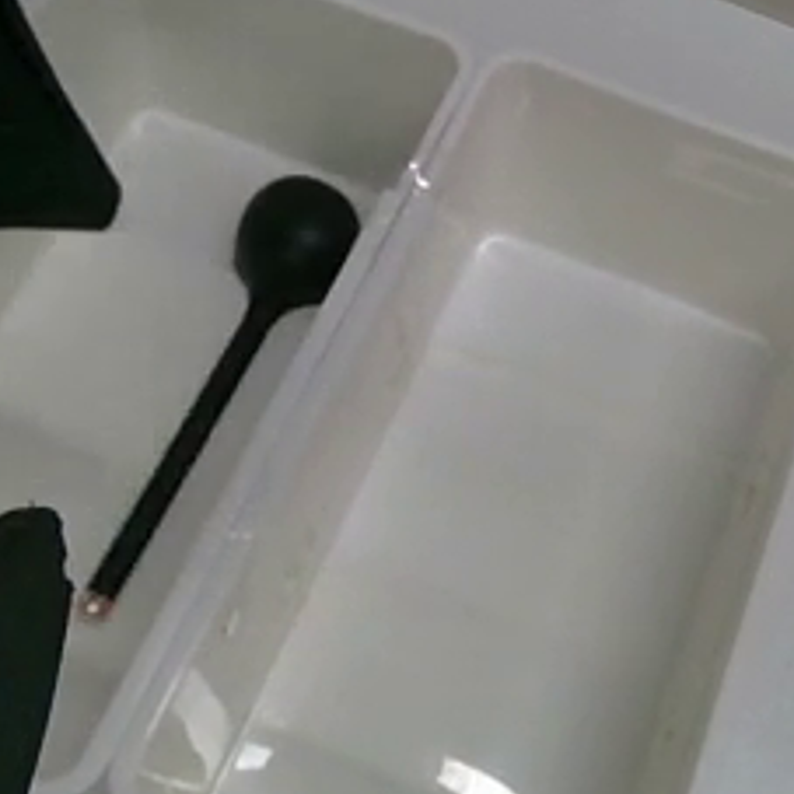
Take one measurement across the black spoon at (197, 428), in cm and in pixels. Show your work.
Physical size ≈ 16.6 cm
Edge pixels: (107, 611), (321, 182)
Apparent size = √((321 - 107)² + (611 - 182)²) = 479 px
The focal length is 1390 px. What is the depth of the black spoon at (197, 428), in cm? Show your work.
Depth = focal length · physical size / apparent size = 1390 · 16.6 / 479 = 48.2 cm
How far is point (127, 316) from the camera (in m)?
0.496
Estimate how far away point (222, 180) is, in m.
0.527
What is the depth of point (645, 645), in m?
0.455
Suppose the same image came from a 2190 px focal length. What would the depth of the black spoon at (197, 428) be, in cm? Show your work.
Depth = focal length · physical size / apparent size = 2190 · 16.6 / 479 = 75.9 cm
